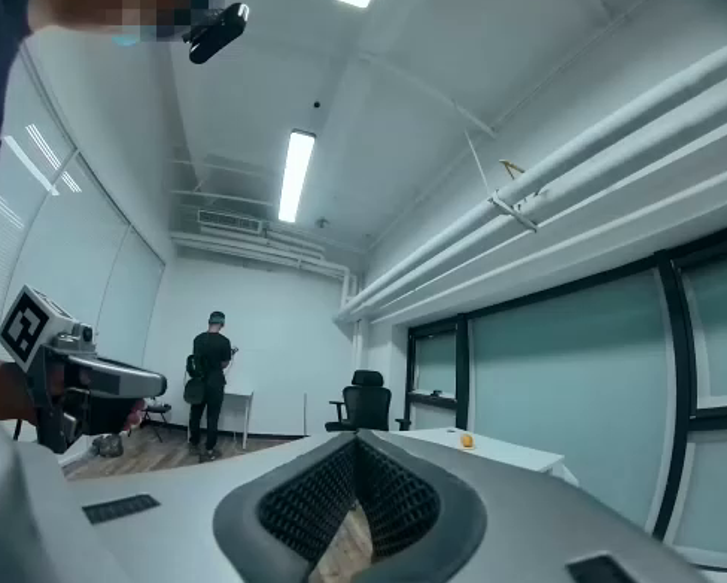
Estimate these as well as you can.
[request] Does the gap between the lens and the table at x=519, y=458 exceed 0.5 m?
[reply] Yep
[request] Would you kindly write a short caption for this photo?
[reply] Gripper's view of a white-walled room
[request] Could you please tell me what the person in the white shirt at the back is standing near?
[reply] The person's shirt is actually black; they're near a small white table.
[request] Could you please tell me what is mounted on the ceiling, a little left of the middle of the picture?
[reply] It is a long, rectangular light that is switched on.
